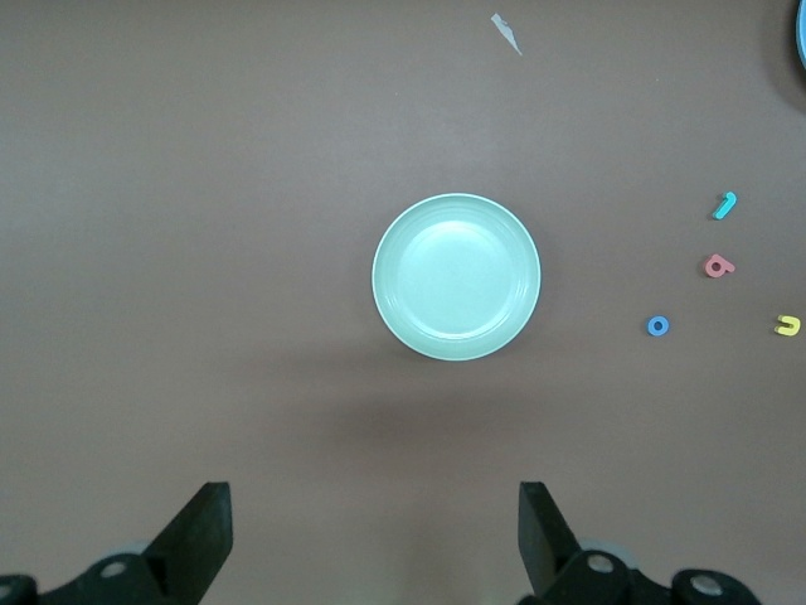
gap between jaw tips and the green plate near (457, 261)?
a. 0.163m
b. 0.228m
c. 0.448m
d. 0.320m

c. 0.448m

